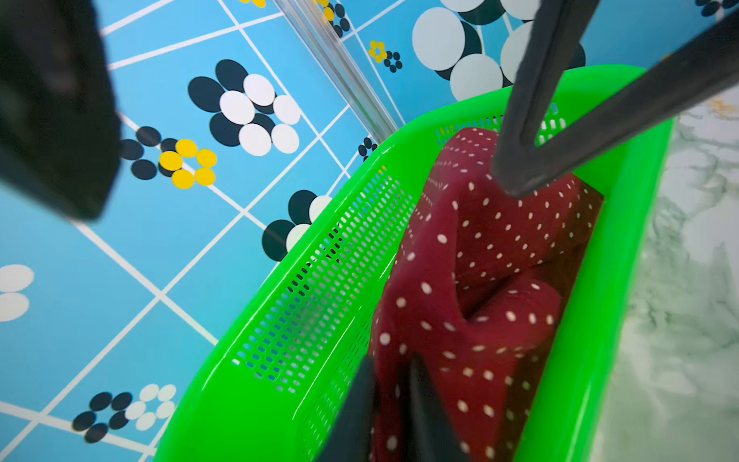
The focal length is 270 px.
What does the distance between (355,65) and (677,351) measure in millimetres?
496

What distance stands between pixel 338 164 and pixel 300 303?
9.88 inches

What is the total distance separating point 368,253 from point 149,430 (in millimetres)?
271

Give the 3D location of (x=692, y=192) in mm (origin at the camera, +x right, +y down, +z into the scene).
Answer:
(229, -25, 176)

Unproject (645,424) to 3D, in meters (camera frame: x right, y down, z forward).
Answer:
(0.140, 0.092, 0.133)

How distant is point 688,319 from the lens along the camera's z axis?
14.3cm

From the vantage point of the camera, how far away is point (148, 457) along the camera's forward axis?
11.38 inches

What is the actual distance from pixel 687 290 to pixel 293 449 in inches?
12.41

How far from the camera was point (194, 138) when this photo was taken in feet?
1.07

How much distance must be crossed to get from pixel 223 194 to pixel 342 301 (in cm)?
19.5

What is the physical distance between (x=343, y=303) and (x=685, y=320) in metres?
0.27

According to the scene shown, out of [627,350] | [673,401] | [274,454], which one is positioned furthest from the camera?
[274,454]

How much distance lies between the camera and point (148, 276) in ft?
0.96

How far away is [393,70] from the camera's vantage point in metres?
0.43

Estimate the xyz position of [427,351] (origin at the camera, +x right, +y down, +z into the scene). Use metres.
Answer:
(0.018, 0.035, 0.085)

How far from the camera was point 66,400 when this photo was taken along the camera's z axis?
256 mm

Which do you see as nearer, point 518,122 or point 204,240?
point 518,122

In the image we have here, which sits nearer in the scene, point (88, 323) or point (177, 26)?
point (88, 323)

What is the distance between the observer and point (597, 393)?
0.308 feet

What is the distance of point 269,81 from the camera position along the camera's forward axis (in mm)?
390

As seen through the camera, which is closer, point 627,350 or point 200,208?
point 627,350

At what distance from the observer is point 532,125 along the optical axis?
0.07 meters

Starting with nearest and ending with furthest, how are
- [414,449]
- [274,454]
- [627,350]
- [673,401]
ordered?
[414,449]
[673,401]
[627,350]
[274,454]
